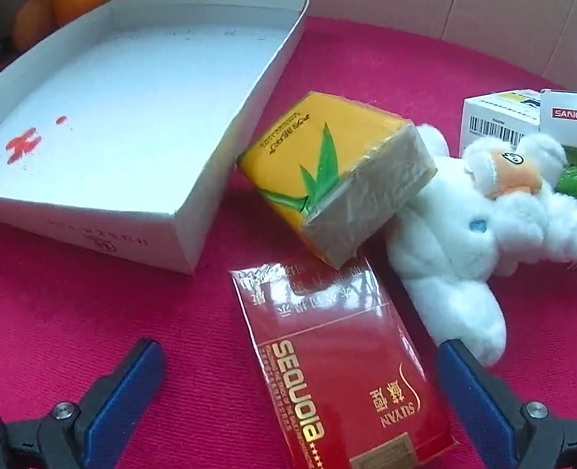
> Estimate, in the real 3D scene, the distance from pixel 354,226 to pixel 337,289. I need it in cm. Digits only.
2.1
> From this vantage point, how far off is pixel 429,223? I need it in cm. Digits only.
11.1
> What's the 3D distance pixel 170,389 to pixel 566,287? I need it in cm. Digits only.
19.3
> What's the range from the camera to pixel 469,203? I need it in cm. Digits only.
10.5
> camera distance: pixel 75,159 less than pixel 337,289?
No
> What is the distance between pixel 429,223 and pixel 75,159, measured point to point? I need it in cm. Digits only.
18.5
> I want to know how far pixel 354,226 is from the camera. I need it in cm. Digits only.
10.4
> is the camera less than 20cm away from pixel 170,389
Yes
